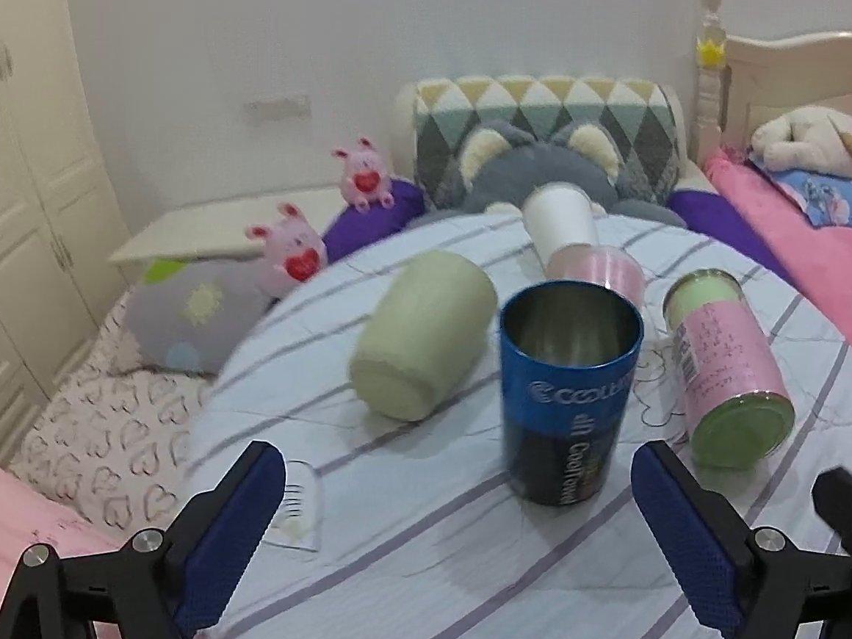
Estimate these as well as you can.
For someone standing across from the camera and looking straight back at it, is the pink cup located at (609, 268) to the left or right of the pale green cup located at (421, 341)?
Left
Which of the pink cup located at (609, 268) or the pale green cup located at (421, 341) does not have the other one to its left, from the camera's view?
The pale green cup
